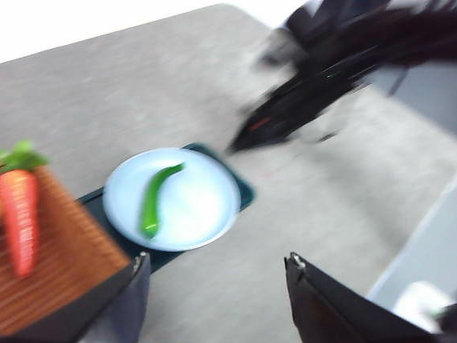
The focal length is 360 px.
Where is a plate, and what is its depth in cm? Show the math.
Pixel: (200, 197)
Edge pixels: (103, 199), (240, 199)
Size in pixels = 240 - 103 = 137 px
True size: about 22.0 cm
Distance = focal length * true size / size in pixels = 360 * 22.0 / 137 = 57.8 cm
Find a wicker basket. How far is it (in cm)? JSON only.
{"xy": [77, 256], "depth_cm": 47.8}
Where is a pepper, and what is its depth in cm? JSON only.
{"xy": [150, 225], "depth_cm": 52.0}
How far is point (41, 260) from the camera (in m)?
0.474
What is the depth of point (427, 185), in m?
0.727
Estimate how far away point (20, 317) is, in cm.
42.2
